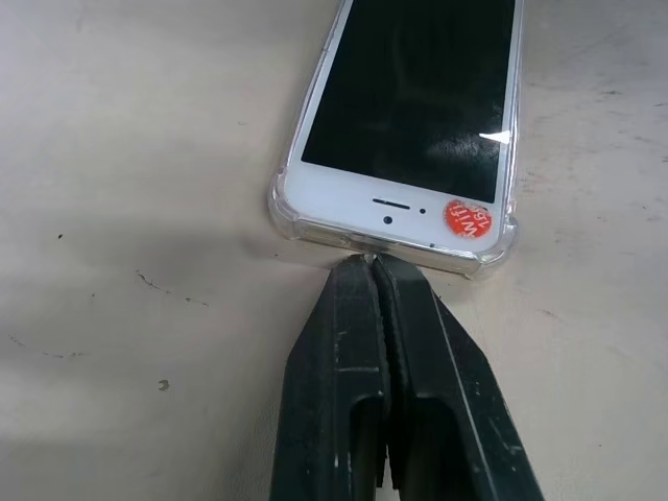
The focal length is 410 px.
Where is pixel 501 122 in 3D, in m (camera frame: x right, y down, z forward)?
(0.048, -0.037, 0.118)

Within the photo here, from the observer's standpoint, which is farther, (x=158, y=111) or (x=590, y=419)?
(x=158, y=111)

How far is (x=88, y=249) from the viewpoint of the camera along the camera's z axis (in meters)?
0.103

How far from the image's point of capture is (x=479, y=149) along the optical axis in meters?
0.113

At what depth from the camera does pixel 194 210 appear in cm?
10.8

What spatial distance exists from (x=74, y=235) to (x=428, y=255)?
90 mm

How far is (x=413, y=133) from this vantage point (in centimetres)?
11.4

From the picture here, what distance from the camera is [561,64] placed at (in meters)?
0.135

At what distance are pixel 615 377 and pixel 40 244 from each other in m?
0.141

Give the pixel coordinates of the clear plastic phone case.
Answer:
(280, 210)

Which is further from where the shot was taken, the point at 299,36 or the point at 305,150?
the point at 299,36

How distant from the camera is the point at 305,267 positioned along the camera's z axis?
10.1cm

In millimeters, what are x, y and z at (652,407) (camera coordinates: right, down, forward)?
(69, 34, 88)

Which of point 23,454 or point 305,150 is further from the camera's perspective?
point 305,150

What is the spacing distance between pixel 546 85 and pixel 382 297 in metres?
0.097

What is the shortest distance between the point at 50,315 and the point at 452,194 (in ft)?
0.333

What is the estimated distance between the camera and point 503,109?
0.393 feet

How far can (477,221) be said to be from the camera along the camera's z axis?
0.341ft

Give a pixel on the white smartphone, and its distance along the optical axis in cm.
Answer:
[412, 116], 11.6 cm
